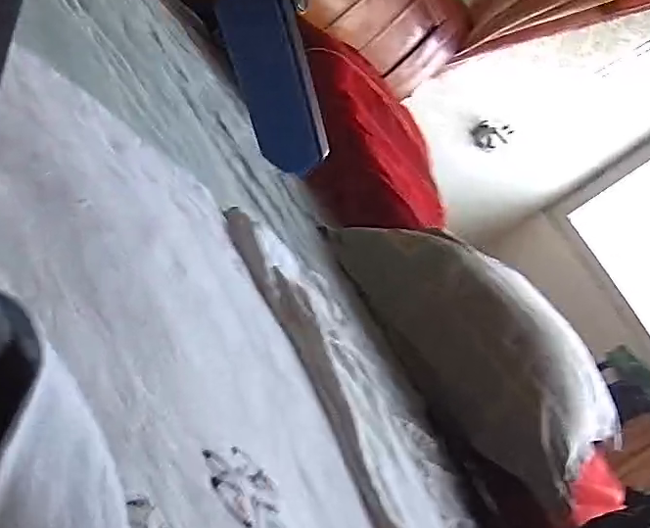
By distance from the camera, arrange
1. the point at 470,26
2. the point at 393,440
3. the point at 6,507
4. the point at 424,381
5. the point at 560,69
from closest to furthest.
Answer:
the point at 6,507 < the point at 393,440 < the point at 424,381 < the point at 470,26 < the point at 560,69

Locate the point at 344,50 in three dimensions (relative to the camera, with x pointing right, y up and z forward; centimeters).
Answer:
(4.9, 41.2, 137.0)

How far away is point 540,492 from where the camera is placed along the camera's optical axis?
0.776 meters

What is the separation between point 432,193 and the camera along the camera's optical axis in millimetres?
1500

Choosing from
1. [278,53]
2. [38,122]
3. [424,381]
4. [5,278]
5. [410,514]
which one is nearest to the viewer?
[278,53]

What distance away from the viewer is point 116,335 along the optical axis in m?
0.257

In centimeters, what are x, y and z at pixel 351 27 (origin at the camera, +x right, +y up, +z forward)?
(8.4, 58.4, 174.2)

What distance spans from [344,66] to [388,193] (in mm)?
303

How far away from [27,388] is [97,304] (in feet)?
0.518

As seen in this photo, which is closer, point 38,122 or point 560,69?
point 38,122

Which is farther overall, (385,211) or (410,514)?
(385,211)

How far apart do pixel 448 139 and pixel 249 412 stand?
7.342 ft

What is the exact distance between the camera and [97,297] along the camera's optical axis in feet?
0.867

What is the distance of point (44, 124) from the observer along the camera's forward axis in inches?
12.96

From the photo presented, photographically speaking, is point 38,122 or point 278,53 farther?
point 38,122

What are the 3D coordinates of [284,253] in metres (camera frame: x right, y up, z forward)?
(-0.031, 0.008, 0.562)

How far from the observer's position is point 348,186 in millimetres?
1167

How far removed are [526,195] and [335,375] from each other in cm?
260.8

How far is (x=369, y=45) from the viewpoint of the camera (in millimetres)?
1812

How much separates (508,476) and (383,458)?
43.8 centimetres

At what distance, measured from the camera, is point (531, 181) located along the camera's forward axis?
283.4cm

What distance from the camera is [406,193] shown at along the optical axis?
1.334 m

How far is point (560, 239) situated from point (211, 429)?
111.47 inches
